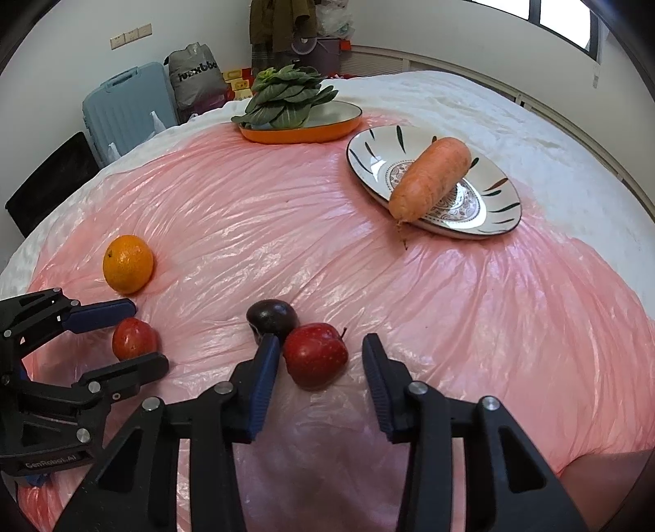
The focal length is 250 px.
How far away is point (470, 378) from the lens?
0.360 ft

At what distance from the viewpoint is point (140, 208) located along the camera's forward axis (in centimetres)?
19.0

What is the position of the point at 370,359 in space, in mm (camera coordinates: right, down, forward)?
(21, 36, 101)

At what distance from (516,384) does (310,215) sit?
182 millimetres

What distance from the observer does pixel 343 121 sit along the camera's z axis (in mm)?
258

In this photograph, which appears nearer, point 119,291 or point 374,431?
point 374,431

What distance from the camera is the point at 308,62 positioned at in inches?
52.23

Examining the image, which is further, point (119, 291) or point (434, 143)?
point (434, 143)

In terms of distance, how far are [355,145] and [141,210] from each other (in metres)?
0.22

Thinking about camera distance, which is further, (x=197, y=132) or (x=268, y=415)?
(x=197, y=132)

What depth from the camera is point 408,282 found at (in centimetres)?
14.9

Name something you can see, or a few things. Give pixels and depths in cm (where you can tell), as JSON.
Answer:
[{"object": "red apple", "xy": [316, 354], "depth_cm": 10.5}, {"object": "blue suitcase", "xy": [123, 111]}, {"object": "orange", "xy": [128, 264], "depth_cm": 13.9}, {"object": "red fruit", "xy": [135, 339], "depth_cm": 11.3}, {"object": "plum", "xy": [271, 317], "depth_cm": 11.9}]

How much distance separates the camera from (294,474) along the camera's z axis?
89 mm

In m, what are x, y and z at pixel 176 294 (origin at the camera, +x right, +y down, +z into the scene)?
(-0.096, 0.013, 0.148)

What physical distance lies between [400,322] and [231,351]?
0.313 ft

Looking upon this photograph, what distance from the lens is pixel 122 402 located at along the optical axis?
10.5 centimetres

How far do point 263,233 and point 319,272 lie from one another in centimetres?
5.2

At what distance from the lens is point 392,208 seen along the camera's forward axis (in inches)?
6.12
